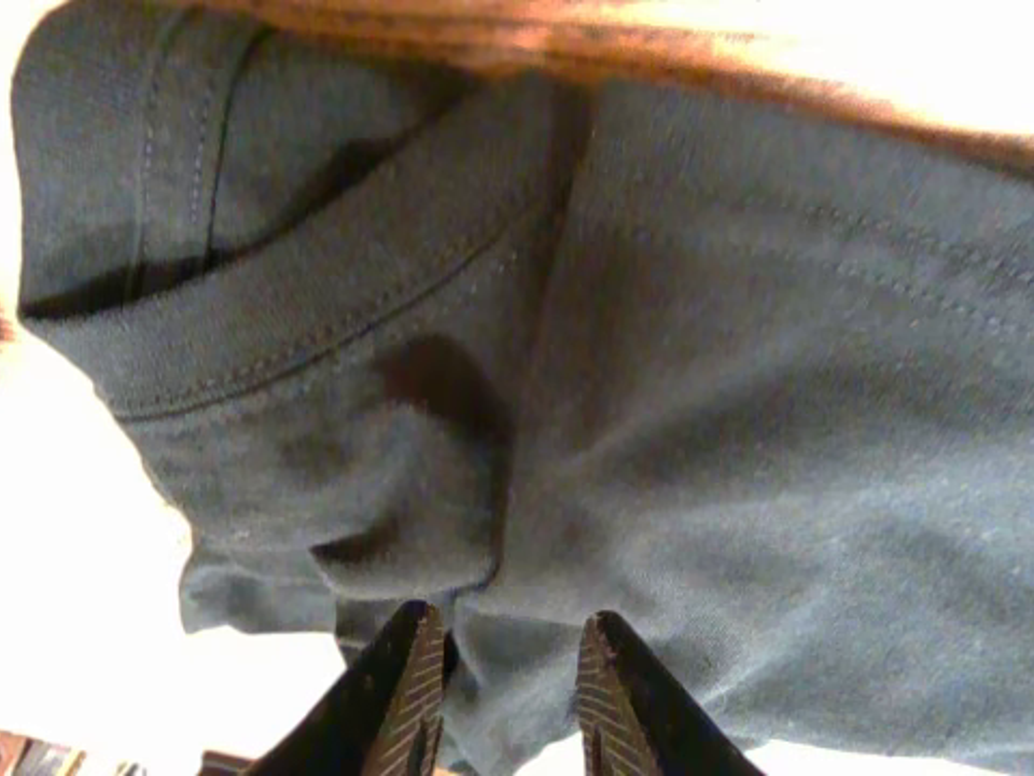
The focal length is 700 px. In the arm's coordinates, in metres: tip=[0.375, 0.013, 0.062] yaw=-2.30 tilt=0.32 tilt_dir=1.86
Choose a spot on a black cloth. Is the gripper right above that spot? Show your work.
Black cloth: pixel (548, 352)
Spot straight below the gripper: (561, 379)
Gap right in the picture: about -0.004 m
Gap up in the picture: about 0.004 m
Picture right, in the arm's axes = (cos(yaw), sin(yaw)) = (cos(-2.30), sin(-2.30)) = (-0.666, -0.746)
Picture up, in the arm's axes = (-sin(yaw), cos(yaw)) = (0.746, -0.666)
Move = gap right * picture right + gap up * picture up = -0.004 * (-0.666, -0.746) + 0.004 * (0.746, -0.666) = (0.006, 0.000) m
New position = tip + move = (0.375, 0.013) + (0.006, 0.000) = (0.381, 0.013) m
Distance to move = sqrt(0.006^2 + 0.000^2) = 0.006 m
Lined up (within 0.02 m)? 0.006 < 0.02, so yes
